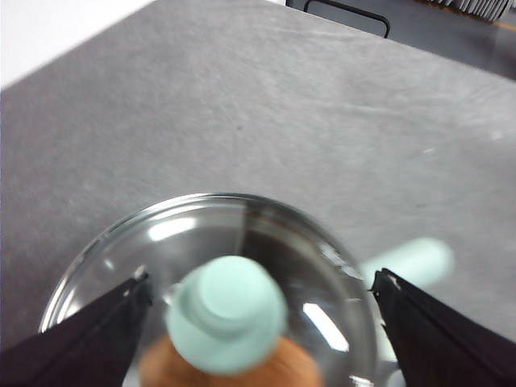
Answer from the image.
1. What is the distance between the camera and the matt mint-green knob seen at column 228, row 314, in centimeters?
13.6 cm.
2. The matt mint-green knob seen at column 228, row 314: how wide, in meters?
0.047 m.
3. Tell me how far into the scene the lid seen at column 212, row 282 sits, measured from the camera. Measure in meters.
0.139 m.
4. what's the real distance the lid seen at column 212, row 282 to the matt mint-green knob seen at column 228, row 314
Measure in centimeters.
1.3 cm.
